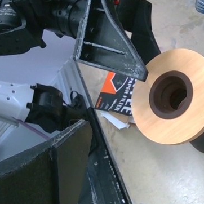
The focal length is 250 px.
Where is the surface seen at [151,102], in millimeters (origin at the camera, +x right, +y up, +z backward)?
(63, 0, -306)

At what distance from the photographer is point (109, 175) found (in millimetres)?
522

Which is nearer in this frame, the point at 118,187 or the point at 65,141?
the point at 65,141

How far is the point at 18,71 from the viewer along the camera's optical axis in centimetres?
85.6

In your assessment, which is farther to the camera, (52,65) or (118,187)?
(52,65)

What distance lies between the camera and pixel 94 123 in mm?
619

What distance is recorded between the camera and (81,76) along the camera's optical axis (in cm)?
76.8

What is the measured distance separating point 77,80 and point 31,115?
248mm

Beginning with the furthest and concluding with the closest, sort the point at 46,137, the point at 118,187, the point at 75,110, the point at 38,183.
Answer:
the point at 46,137 > the point at 75,110 > the point at 118,187 > the point at 38,183

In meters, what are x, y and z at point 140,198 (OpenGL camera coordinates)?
(0.070, -0.176, -0.444)

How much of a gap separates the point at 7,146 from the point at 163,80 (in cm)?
76.2

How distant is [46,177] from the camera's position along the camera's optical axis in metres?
0.10

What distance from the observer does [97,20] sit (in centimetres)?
28.7

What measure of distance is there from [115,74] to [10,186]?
0.49 meters

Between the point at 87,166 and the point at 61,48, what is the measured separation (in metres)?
0.42

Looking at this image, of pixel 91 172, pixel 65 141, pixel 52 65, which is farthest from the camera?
pixel 52 65

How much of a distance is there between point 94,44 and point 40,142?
0.56 meters

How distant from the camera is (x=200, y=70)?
0.27 m

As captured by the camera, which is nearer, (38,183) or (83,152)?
(38,183)

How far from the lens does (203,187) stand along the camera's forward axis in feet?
1.18

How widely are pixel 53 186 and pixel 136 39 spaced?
0.28 m

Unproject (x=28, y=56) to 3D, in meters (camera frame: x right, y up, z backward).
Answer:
(-0.222, 0.144, -0.833)

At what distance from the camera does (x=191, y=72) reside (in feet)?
0.90
